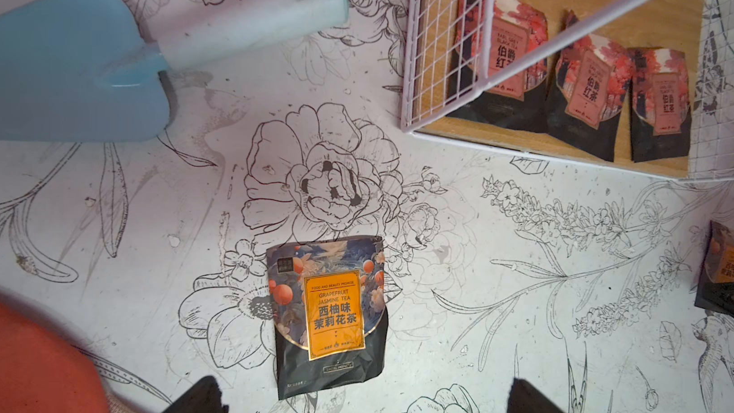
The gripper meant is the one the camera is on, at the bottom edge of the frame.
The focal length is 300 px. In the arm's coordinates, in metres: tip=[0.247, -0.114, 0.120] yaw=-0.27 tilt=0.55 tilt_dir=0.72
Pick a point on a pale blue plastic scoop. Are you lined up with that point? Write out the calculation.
Pale blue plastic scoop: pixel (55, 66)
Spot straight below the gripper: (315, 306)
Offset right in the image ≈ -0.128 m
Offset up in the image ≈ 0.123 m
Image right, in the arm's axes = (cos(yaw), sin(yaw)) = (cos(-0.27), sin(-0.27)) = (0.964, -0.267)
Image up, in the arm's axes = (-sin(yaw), cos(yaw)) = (0.267, 0.964)
Move = offset right × image right + offset up × image up = -0.128 × (0.964, -0.267) + 0.123 × (0.267, 0.964) = (-0.091, 0.153) m
Goal = tip + move = (0.247, -0.114) + (-0.091, 0.153) = (0.156, 0.039) m
Distance to move = √((-0.091)² + 0.153²) = 0.178 m
Lined up (within 0.02 m)? 0.178 ≥ 0.02, so no
